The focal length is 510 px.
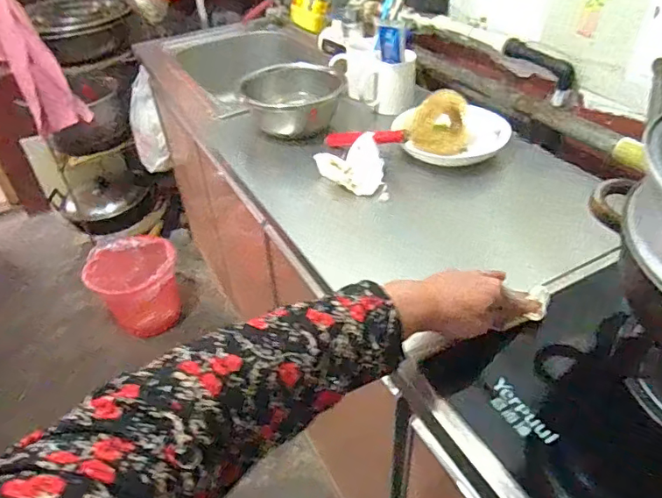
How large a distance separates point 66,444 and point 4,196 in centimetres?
237.9

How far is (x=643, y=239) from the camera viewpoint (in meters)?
0.391

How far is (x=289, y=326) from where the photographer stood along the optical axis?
0.361 meters

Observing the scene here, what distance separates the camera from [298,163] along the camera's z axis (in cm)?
92.5

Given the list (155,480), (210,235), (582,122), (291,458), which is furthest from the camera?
(210,235)

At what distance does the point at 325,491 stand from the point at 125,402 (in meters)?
1.038

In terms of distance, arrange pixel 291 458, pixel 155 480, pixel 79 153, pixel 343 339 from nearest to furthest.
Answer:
pixel 155 480 → pixel 343 339 → pixel 291 458 → pixel 79 153

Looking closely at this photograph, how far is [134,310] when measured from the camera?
142.1 centimetres

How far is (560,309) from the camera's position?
646mm

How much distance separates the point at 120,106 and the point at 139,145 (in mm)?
178

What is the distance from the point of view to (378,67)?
907 millimetres

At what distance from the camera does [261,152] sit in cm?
92.5

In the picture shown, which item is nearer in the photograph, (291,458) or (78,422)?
(78,422)

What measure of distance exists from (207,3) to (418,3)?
115.1 cm

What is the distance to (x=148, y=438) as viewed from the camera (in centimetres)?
26.3

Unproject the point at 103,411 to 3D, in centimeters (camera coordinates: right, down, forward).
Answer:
(-12.1, 8.6, 26.9)

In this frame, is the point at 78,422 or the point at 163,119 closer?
the point at 78,422

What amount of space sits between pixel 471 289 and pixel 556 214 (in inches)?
17.77

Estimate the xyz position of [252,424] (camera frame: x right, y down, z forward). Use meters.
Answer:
(-0.051, 0.114, 0.330)

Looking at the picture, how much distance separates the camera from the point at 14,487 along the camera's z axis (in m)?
0.216

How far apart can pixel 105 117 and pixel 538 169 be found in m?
1.366

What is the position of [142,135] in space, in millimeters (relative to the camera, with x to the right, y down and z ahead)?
(-580, -348, 1560)

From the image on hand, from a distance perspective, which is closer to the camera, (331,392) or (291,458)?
(331,392)
